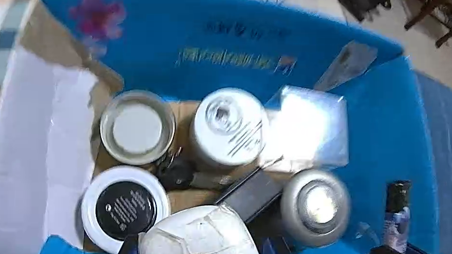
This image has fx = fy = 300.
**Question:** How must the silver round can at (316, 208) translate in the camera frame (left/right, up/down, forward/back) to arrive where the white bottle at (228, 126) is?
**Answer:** Left 7.2 centimeters, up 6.9 centimeters and forward 2.2 centimeters

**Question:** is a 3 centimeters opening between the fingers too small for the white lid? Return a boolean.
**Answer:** True

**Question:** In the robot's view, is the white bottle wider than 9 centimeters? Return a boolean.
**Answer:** False

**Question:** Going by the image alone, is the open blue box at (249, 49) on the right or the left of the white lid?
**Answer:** Right

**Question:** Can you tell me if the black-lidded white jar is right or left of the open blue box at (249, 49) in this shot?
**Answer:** Left

